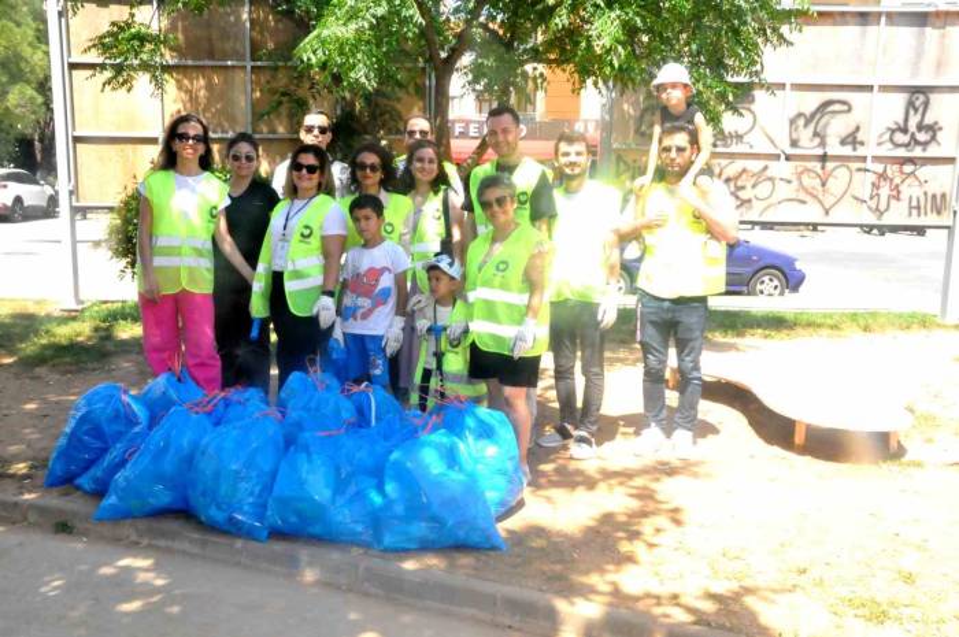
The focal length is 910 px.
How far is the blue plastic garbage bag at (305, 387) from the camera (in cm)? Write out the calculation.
Edges: (277, 403), (340, 384)
Real span: about 34.9 cm
Span in pixels = sqrt((340 - 277)^2 + (403 - 384)^2) = 66 px
Distance = focal length * real span / span in pixels = 910 * 34.9 / 66 = 481.2 cm
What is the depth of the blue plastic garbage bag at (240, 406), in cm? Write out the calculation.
Edges: (218, 420), (270, 407)
Real span: about 27.7 cm
Span in pixels = sqrt((270 - 218)^2 + (420 - 407)^2) = 54 px
Distance = focal length * real span / span in pixels = 910 * 27.7 / 54 = 466.8 cm
